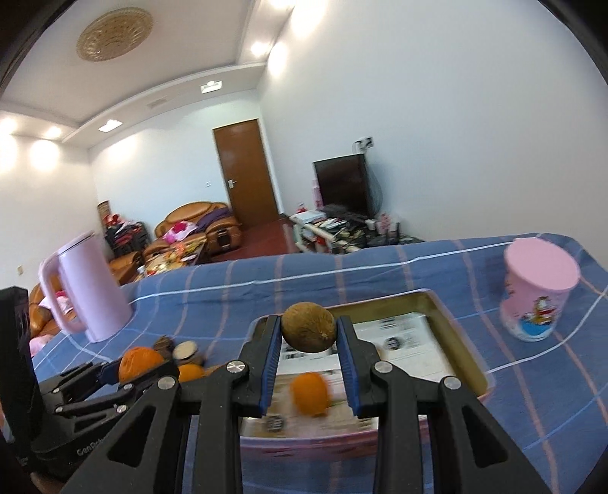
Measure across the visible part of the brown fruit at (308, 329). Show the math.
Physical size: about 2.6 cm
Opposite edges: (308, 302), (308, 352)
Apparent size = 352 - 302 = 50 px
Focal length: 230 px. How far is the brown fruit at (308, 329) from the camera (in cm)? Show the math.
Depth = focal length * physical size / apparent size = 230 * 2.6 / 50 = 12.0 cm
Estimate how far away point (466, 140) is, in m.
0.765
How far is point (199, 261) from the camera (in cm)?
196.2
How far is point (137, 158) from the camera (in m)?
3.164
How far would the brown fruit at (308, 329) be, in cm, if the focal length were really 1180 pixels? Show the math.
Depth = focal length * physical size / apparent size = 1180 * 2.6 / 50 = 61.4 cm
